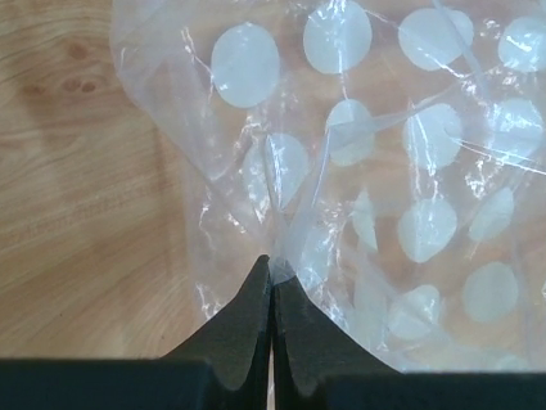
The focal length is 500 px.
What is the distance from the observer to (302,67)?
203 millimetres

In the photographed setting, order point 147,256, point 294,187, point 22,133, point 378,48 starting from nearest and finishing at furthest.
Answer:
point 22,133
point 147,256
point 294,187
point 378,48

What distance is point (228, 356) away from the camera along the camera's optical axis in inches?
3.09

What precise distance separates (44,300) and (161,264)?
4.0 cm

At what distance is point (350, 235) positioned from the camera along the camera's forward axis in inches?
8.72

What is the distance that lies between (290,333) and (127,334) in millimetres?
103

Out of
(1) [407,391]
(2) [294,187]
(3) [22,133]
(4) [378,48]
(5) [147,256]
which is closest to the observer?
(1) [407,391]

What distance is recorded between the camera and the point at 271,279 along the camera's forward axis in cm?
12.4

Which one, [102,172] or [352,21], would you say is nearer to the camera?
[102,172]

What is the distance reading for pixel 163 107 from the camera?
174 mm

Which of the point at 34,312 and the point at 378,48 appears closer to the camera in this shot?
the point at 34,312

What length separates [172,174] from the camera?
0.585ft

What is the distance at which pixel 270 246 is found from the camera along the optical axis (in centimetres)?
19.8

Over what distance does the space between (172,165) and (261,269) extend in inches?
2.48

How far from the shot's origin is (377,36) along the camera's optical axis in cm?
22.2

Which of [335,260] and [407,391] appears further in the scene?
[335,260]

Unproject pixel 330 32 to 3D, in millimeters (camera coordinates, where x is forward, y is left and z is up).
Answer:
(209, -24, 72)

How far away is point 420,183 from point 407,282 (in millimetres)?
48

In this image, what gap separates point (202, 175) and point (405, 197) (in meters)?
0.105

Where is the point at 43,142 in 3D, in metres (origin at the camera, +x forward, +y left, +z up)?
(0.155, 0.071, 0.020)

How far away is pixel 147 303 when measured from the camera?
0.580ft

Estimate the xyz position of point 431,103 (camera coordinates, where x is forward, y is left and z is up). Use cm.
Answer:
(24.0, -7.6, 4.9)

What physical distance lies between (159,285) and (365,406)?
0.510ft
